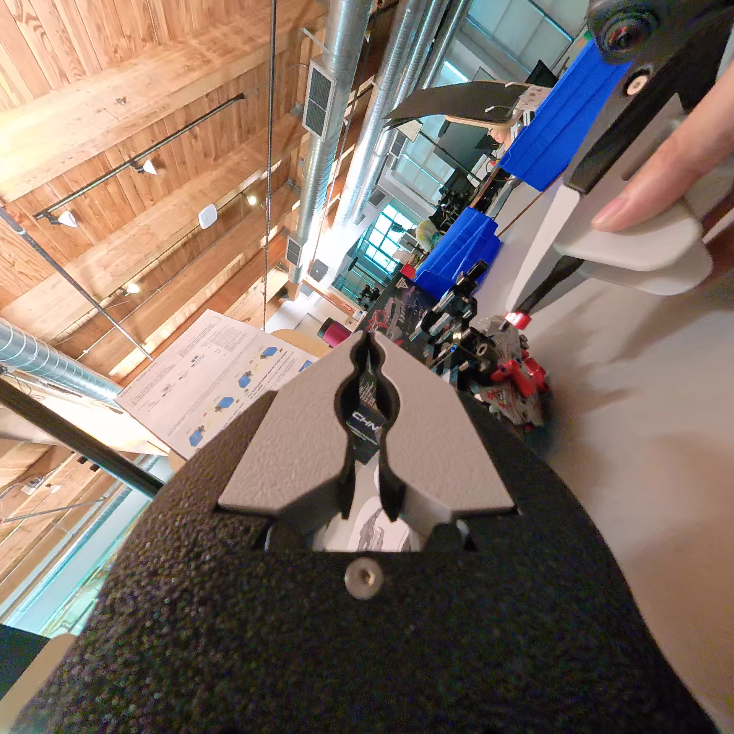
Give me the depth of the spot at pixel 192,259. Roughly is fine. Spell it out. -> four hundred fifty-three centimetres
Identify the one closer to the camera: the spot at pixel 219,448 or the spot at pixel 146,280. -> the spot at pixel 219,448
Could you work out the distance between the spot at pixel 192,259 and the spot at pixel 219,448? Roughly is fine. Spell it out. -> five hundred thirty-six centimetres
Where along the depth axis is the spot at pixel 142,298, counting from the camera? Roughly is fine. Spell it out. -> four hundred eleven centimetres
